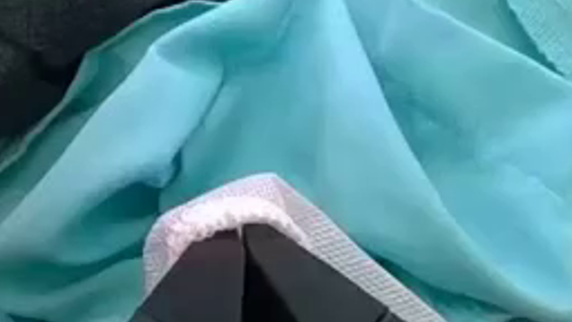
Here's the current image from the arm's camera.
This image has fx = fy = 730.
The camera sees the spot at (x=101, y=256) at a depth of 18.8 centimeters.
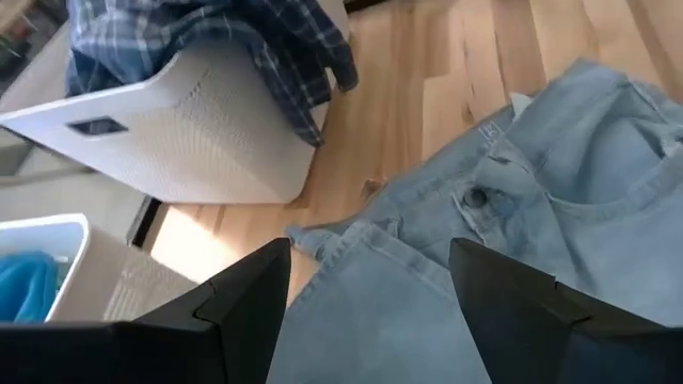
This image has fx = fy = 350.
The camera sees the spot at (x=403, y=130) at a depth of 42.1 centimeters.
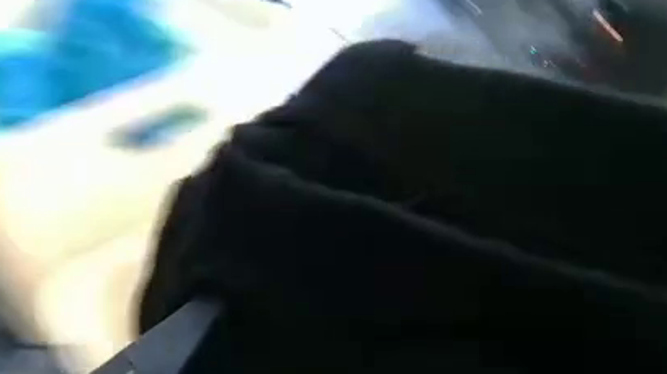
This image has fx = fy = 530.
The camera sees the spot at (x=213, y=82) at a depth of 37.6 centimeters.
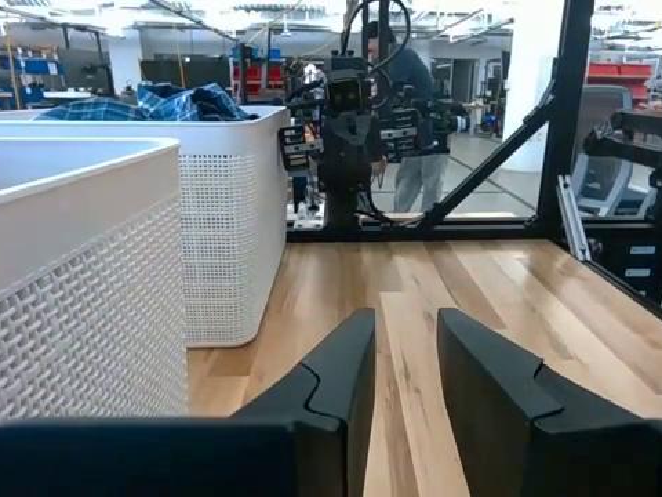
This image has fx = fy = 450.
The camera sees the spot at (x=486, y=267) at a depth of 63.5 centimeters.
